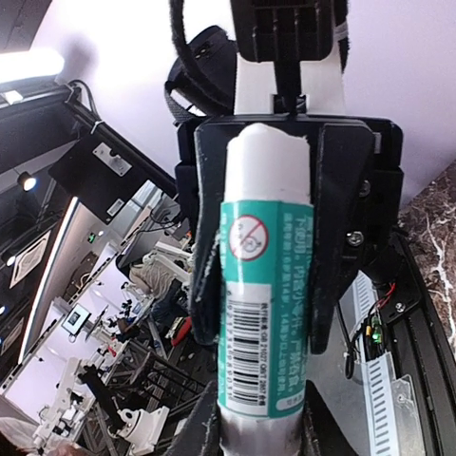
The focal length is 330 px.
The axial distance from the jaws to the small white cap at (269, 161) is 0.009m.
